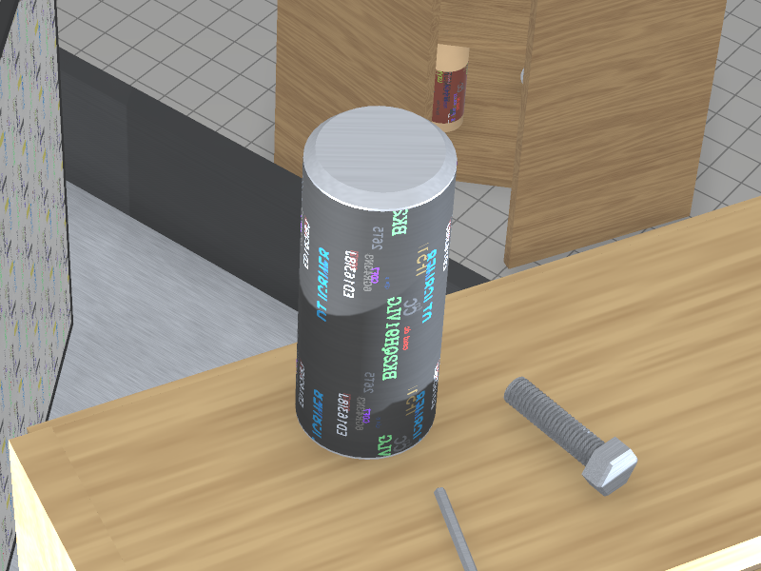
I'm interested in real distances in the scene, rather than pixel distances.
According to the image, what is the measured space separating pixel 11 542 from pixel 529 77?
1.47 meters

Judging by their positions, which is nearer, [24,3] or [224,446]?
[224,446]

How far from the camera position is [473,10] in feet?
10.53

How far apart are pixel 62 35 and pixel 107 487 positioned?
8.503 ft

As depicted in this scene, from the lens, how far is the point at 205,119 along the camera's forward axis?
3394mm

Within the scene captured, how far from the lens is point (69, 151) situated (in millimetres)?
2066

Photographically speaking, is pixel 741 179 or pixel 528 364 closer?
pixel 528 364

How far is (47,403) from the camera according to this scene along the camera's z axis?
5.663ft

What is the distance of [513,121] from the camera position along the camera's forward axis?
339.8 cm

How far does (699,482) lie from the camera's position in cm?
97.9

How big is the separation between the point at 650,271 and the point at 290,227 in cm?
90.3

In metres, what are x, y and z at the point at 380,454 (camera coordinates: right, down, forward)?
(0.000, 0.062, 0.973)

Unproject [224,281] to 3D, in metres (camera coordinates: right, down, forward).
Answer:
(-0.119, -0.003, 2.018)

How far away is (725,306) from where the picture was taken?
1046 millimetres

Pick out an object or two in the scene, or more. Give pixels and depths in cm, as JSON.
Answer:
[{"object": "can", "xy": [373, 280], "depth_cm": 90.9}]

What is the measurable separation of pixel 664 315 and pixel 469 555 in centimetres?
15.3

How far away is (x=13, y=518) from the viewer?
1644 millimetres
